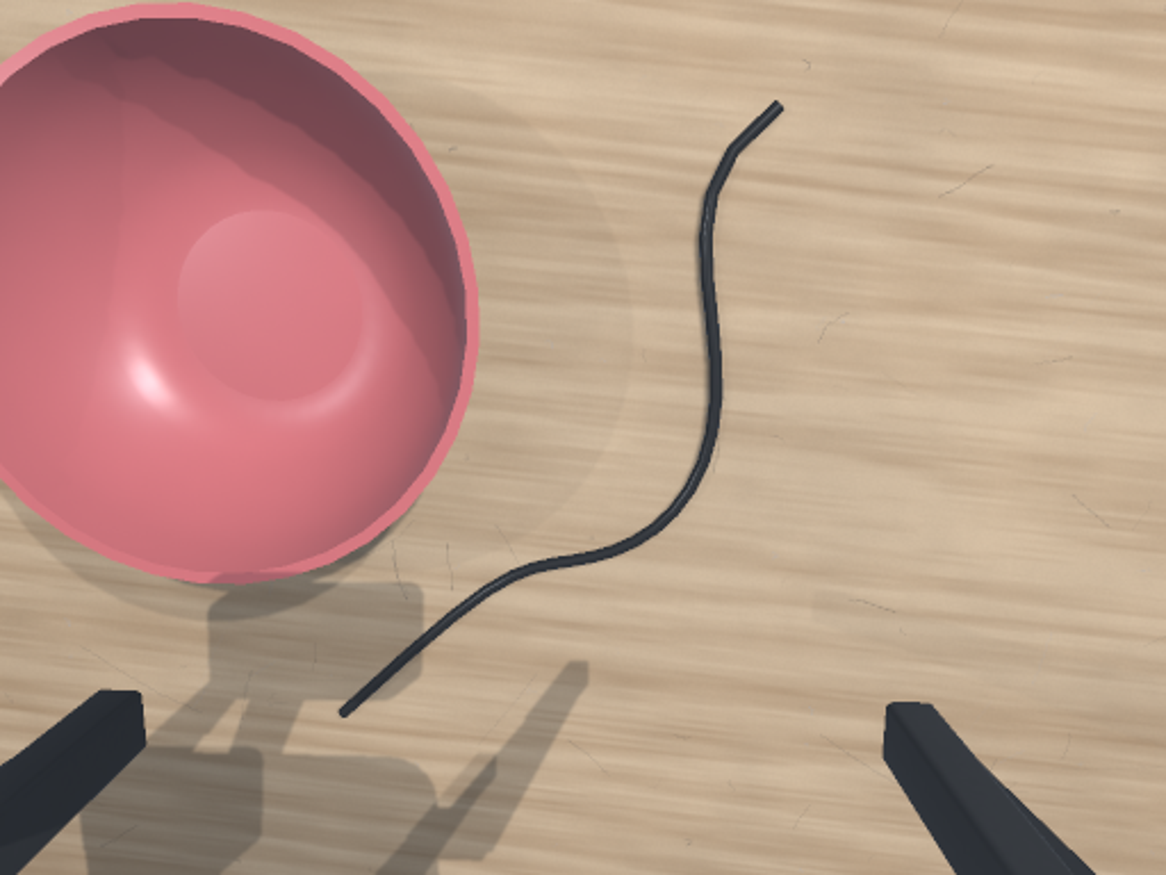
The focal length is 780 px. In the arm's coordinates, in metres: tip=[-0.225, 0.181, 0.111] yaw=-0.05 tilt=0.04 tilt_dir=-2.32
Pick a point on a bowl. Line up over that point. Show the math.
Bowl: at (222, 295)
Where the gripper would land: (572, 466)
Offset right in the image ≈ -0.100 m
Offset up in the image ≈ 0.050 m
Image right, in the arm's axes = (cos(yaw), sin(yaw)) = (cos(-0.05), sin(-0.05)) = (0.999, -0.050)
Image up, in the arm's axes = (-sin(yaw), cos(yaw)) = (0.050, 0.999)
Move = offset right · image right + offset up · image up = -0.100 · (0.999, -0.050) + 0.050 · (0.050, 0.999) = (-0.097, 0.055) m
Goal = tip + move = (-0.225, 0.181) + (-0.097, 0.055) = (-0.322, 0.236) m
Length of the move = √((-0.097)² + 0.055²) = 0.112 m
Lined up before the move (within 0.02 m)? 0.112 ≥ 0.02, so no
